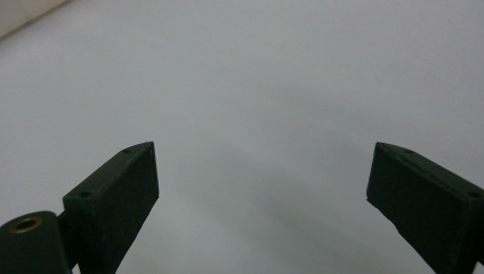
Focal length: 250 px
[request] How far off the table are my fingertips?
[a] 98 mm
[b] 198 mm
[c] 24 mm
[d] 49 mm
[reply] d
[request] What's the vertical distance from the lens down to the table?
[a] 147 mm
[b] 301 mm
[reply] a
